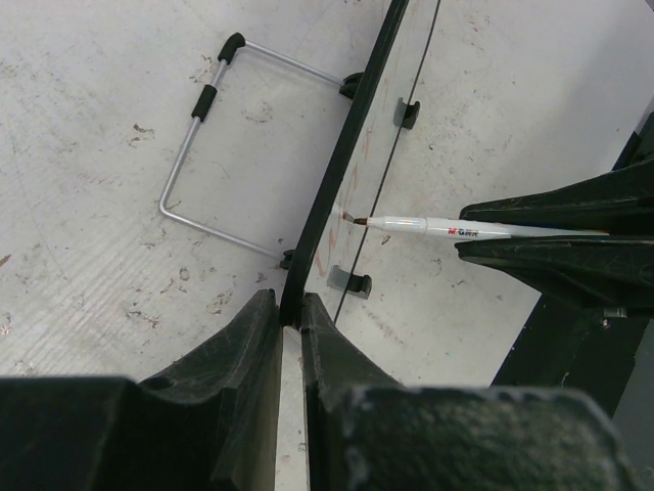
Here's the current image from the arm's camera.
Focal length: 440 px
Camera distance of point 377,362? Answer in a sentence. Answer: It's 35 centimetres away.
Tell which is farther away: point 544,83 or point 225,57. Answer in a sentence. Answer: Point 544,83 is farther.
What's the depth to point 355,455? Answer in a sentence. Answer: It's 3 centimetres away.
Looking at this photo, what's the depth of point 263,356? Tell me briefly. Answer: Somewhere near 9 centimetres.
